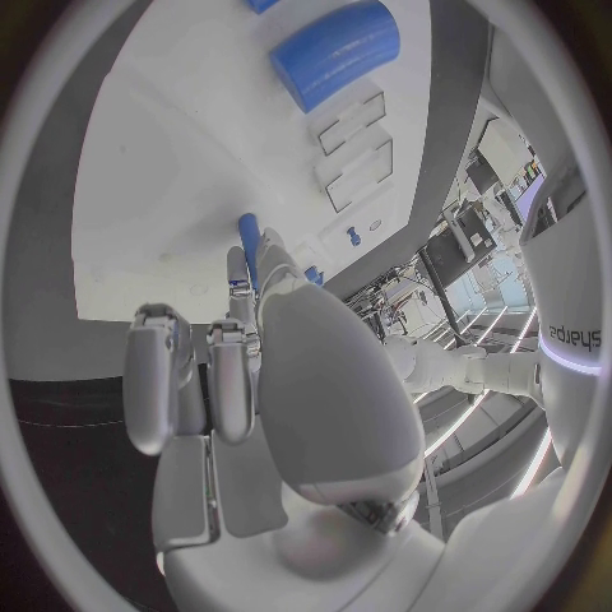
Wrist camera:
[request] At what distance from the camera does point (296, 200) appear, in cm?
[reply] 15 centimeters
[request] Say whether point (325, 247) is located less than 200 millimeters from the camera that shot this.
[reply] No
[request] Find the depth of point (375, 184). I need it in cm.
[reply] 16 centimeters
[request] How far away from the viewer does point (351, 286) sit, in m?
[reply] 0.53 meters
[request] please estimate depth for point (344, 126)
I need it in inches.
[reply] 4 inches
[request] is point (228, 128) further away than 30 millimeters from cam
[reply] Yes
